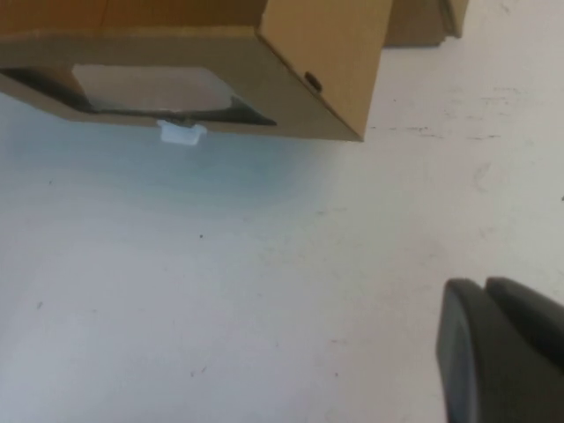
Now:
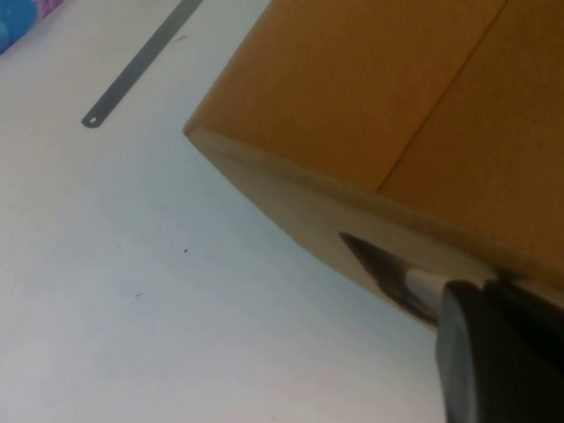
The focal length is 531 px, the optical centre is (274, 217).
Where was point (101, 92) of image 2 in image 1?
out of view
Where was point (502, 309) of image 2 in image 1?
on the gripper
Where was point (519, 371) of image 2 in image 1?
on the gripper
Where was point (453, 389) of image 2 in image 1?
on the gripper
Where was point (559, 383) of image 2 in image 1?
on the gripper
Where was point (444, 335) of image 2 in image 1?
on the gripper
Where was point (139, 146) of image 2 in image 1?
out of view
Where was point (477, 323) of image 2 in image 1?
on the gripper
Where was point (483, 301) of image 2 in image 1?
on the gripper
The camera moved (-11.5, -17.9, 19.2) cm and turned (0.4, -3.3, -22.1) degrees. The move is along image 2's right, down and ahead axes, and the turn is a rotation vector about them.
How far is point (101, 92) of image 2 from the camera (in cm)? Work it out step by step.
Same point in image 1: out of view, so can't triangulate
Depth ~ 51.3 cm
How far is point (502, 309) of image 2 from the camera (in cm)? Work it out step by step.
Same point in image 1: it moves with the camera, so can't triangulate
Depth ~ 9.4 cm
